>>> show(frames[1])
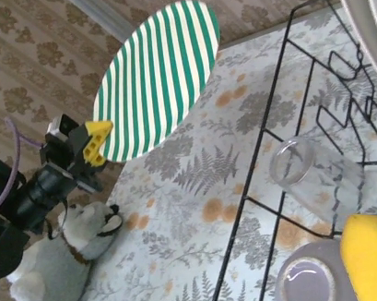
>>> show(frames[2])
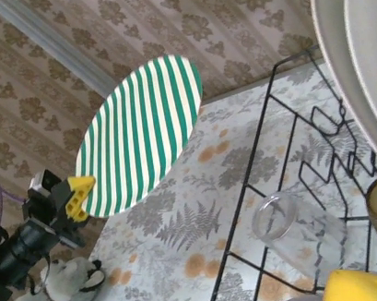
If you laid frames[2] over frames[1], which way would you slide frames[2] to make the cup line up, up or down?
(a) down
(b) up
b
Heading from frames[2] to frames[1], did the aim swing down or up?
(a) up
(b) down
b
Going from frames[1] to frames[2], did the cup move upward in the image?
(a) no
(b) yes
a
